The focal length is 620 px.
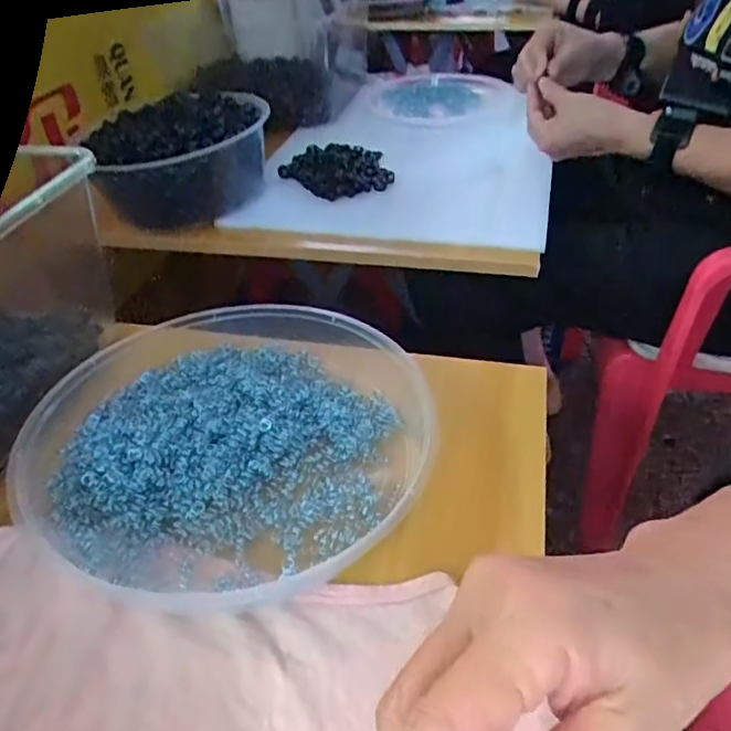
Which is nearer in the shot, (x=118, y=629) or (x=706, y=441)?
(x=118, y=629)

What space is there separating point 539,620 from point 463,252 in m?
0.513

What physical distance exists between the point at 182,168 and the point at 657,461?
93.6 cm

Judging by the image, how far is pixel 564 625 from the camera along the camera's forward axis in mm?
168

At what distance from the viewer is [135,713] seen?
0.271 meters

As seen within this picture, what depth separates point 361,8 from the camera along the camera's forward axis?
3.726 feet

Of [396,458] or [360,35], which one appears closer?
[396,458]

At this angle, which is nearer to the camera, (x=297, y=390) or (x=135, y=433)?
(x=135, y=433)

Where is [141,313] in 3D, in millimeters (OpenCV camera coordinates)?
(-286, -67, 789)

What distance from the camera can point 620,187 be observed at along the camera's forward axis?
26.82 inches

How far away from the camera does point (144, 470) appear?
1.141 ft

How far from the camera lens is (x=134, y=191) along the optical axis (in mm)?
656

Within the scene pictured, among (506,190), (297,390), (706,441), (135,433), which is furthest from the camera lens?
(706,441)

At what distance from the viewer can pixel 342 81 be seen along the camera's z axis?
1.210 metres

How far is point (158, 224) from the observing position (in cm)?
68.7

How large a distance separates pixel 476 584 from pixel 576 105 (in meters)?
0.595

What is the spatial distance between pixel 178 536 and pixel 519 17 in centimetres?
135.7

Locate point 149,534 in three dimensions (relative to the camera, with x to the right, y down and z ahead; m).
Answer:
(-0.115, 0.090, 0.328)

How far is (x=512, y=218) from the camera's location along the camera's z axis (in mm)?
817

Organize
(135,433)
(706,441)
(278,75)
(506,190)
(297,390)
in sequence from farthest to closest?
(706,441), (278,75), (506,190), (297,390), (135,433)

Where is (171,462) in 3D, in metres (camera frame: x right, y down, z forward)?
(-0.110, 0.055, 0.351)

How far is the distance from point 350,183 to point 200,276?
0.215 meters

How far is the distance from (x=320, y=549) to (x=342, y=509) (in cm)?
2.8
